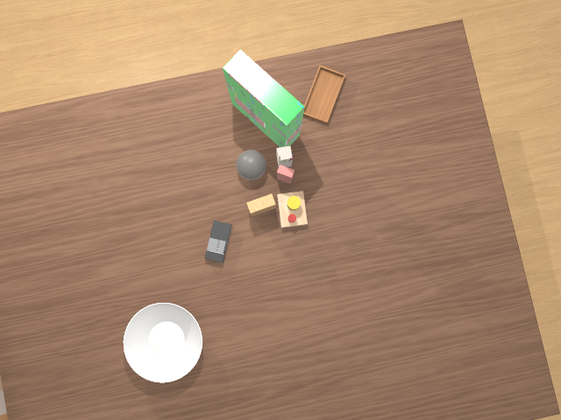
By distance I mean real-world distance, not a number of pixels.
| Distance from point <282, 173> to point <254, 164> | 61 mm |
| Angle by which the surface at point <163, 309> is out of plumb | 45° |
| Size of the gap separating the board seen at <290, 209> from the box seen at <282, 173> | 18 mm |
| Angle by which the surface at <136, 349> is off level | 43° |
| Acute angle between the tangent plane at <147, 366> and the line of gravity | 47° |
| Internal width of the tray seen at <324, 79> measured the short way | 48 mm |
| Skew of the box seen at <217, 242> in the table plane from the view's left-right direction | 77° |
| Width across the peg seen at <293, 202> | 25 mm |
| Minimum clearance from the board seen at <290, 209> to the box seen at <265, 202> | 6 mm |
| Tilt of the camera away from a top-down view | 5° |
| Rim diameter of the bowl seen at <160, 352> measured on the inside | 141 mm |
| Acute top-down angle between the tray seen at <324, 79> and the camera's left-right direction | 69° |
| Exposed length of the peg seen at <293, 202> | 28 mm |
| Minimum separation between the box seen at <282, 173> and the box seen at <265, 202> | 38 mm |
